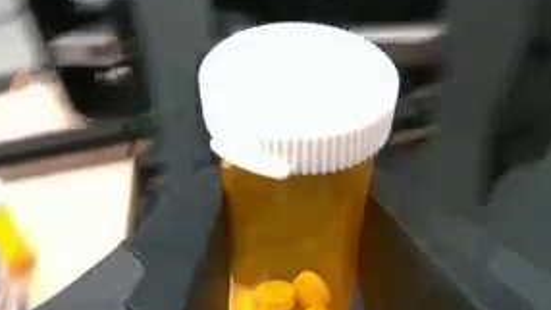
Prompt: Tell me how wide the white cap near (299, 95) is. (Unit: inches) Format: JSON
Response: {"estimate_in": 1.0}

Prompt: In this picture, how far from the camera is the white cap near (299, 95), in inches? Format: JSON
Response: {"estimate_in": 3.1}

